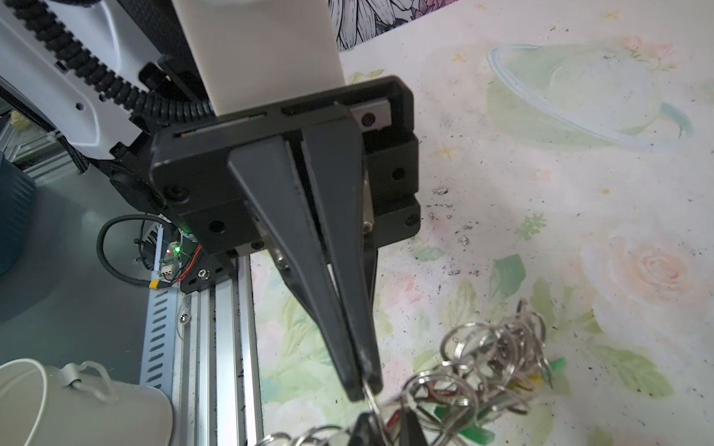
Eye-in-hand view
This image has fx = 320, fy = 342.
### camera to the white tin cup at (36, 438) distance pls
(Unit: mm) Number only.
221

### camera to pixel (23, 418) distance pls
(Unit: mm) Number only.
274

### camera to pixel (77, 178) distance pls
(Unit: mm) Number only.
629

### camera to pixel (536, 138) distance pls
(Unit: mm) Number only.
374

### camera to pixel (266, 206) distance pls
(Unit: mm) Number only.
104

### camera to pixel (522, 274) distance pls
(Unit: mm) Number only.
292

